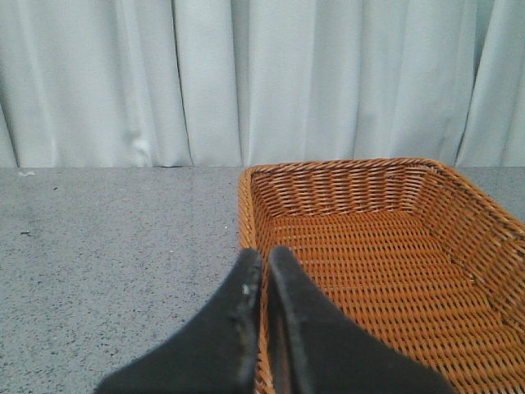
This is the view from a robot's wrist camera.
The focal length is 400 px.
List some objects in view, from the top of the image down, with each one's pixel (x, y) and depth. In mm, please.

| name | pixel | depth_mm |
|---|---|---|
| white curtain | [84, 83] | 600 |
| brown wicker basket | [414, 253] | 403 |

